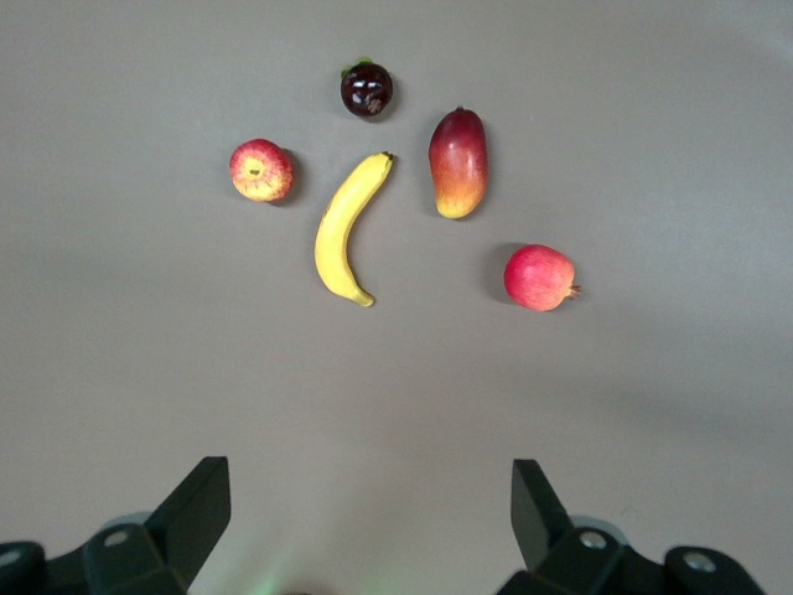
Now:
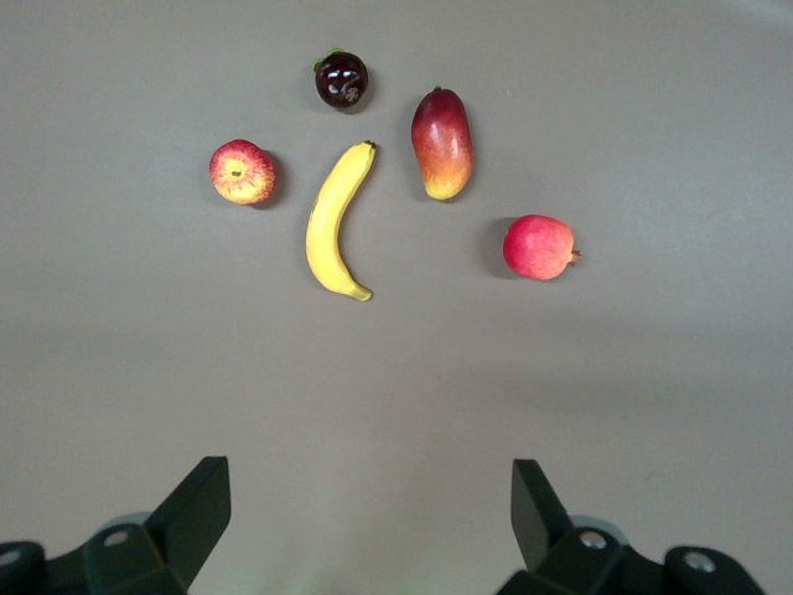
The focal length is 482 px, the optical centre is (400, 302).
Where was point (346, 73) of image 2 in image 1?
[371, 84]
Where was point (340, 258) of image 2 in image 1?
[346, 263]
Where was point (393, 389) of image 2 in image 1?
[384, 394]
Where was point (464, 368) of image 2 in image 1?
[455, 383]
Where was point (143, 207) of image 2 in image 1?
[164, 191]
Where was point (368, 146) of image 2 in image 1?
[385, 158]
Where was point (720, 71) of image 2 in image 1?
[750, 119]
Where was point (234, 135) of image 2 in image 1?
[258, 132]
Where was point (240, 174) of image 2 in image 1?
[258, 173]
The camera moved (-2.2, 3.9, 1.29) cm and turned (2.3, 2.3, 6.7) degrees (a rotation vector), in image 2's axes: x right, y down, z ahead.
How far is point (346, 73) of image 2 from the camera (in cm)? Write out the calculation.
Match in image 1: (371, 84)
Lens distortion: small
With the camera's turn undone = (371, 84) rotated by (-2.3, -2.3, -6.7) degrees = (328, 112)
Shift in y = 112 − 73 = 39 px
Pixels from centre = 112 − 302 = -190 px
Depth = (focal length × move down − pixels from centre × move ahead) ÷ shift = (482 × 3.9 − (-190) × 1.29) ÷ 39 = (1879.8 − (-245.1)) ÷ 39 = 2124.9 ÷ 39 = 54.5 cm
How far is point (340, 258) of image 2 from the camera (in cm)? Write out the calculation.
Match in image 1: (346, 263)
Lens distortion: small
With the camera's turn undone = (346, 263) rotated by (-2.3, -2.3, -6.7) degrees = (323, 290)
Shift in y = 290 − 258 = 32 px
Pixels from centre = 290 − 302 = -12 px
Depth = (focal length × move down − pixels from centre × move ahead) ÷ shift = (482 × 3.9 − (-12) × 1.29) ÷ 32 = (1879.8 − (-15.48)) ÷ 32 = 1895.28 ÷ 32 = 59.2 cm
